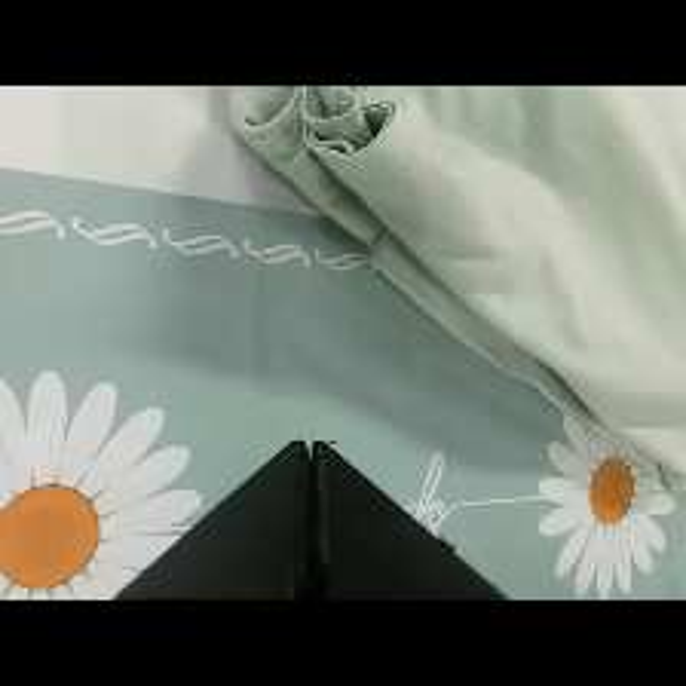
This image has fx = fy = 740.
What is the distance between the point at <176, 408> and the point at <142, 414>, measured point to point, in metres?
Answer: 0.014 m
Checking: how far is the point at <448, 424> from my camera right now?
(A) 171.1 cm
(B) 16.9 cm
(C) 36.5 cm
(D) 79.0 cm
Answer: C
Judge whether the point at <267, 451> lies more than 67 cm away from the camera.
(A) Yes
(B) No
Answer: B
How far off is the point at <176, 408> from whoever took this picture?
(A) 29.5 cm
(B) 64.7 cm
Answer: A
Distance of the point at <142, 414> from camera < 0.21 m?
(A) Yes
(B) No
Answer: B
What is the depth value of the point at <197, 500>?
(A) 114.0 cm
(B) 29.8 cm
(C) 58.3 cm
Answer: B
